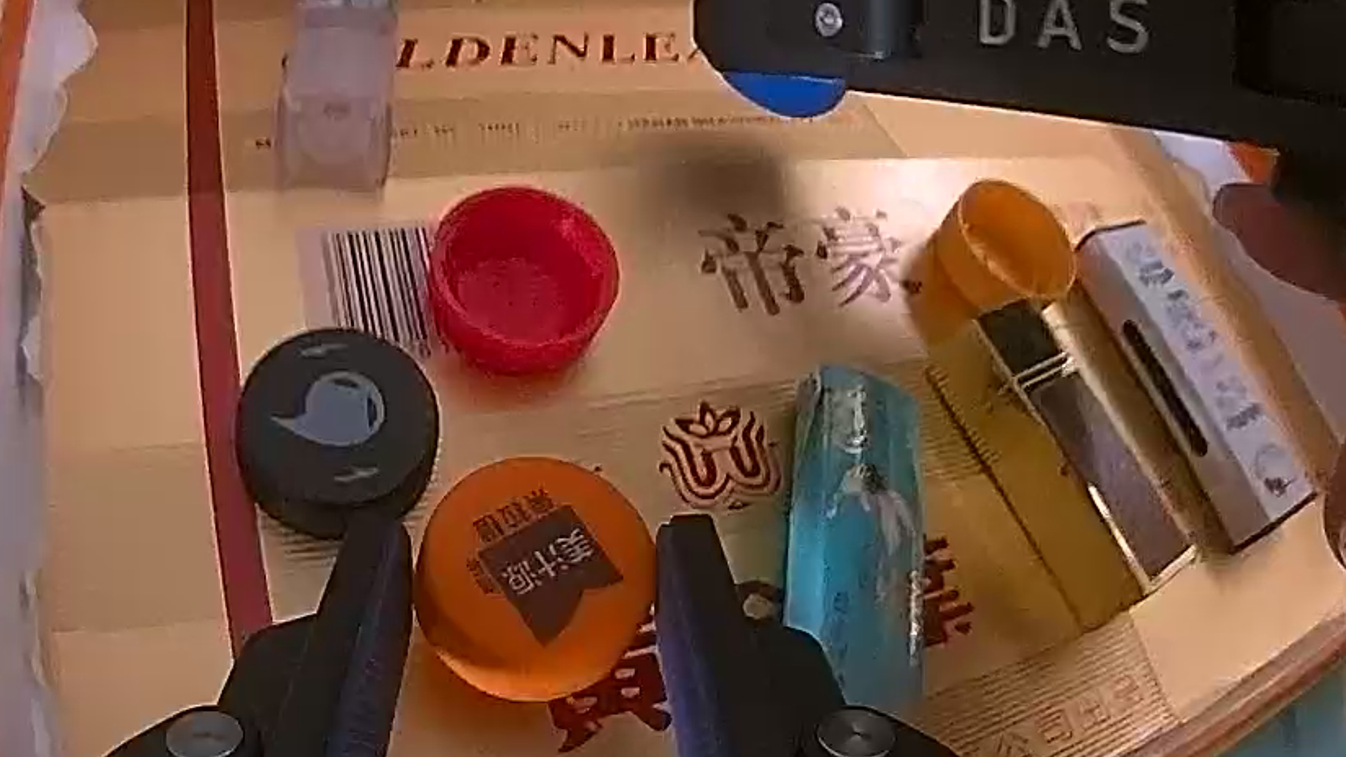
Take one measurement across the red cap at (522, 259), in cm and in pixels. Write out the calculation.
Real size: about 3.2 cm
Edge pixels: (522, 186), (522, 379)
Size in the image = 379 - 186 = 193 px
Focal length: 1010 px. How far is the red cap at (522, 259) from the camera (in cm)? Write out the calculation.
Depth = focal length * real size / size in the image = 1010 * 3.2 / 193 = 16.7 cm
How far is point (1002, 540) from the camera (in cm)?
16.3
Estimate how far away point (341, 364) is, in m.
0.143
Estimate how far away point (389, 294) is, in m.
0.167
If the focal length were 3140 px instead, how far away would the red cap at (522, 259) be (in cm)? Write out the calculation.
Depth = focal length * real size / size in the image = 3140 * 3.2 / 193 = 52.1 cm
